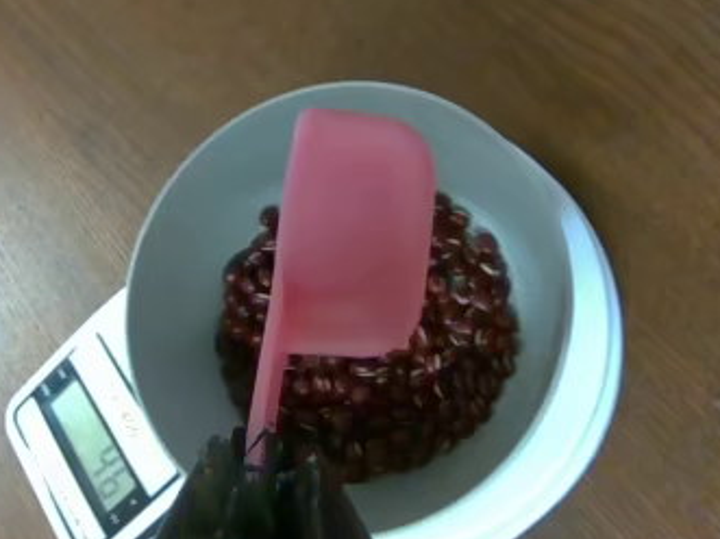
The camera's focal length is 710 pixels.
Of the spot at (392, 468) and the spot at (662, 294), the camera is closer to the spot at (392, 468).
From the viewpoint of this photo, the spot at (57, 453) is 27.0 cm away.
Seen from the camera, the spot at (355, 464) lies at a depth of 21.2 cm.
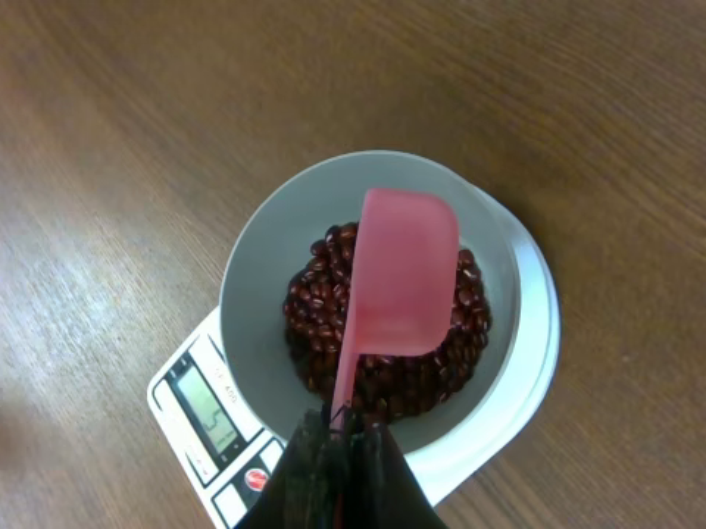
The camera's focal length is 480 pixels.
Of the spot at (322, 326) and the spot at (530, 225), the camera is closer to the spot at (322, 326).
From the viewpoint of this photo, the spot at (611, 36) is 26.1 cm away.
Seen from the camera, the spot at (543, 263) lies at a depth of 21.8 cm.
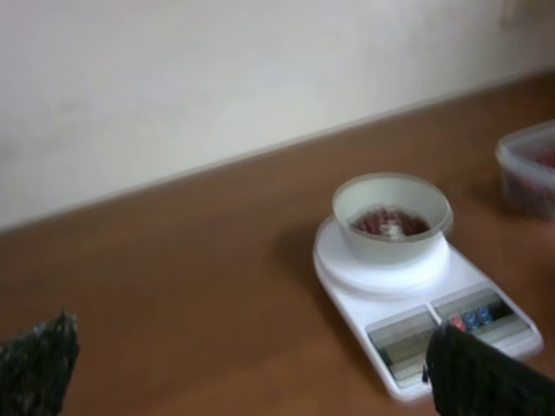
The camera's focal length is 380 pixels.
Of the spot at (383, 347) and the spot at (24, 236), the camera is closer to the spot at (383, 347).
From the viewpoint of this photo, the spot at (460, 149) is 67.2 cm away.
Seen from the camera, the spot at (483, 238) lies at a depth of 48.2 cm.
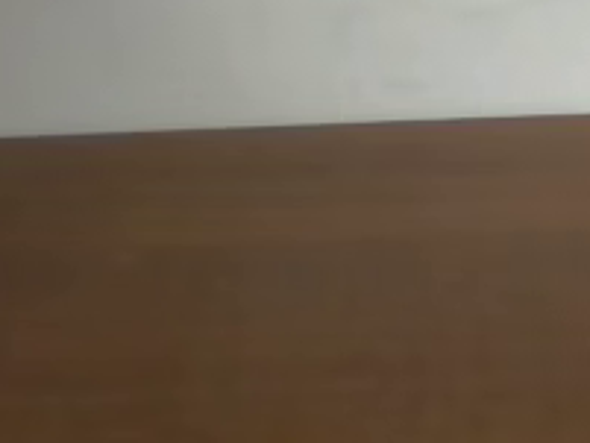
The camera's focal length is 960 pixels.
Of the spot at (385, 415) and the spot at (209, 36), the camera is closer to the spot at (385, 415).
From the viewpoint of this photo, the spot at (521, 242) is 47.6 cm away.
Seen from the camera, the spot at (562, 33) lies at a depth of 58.3 cm.
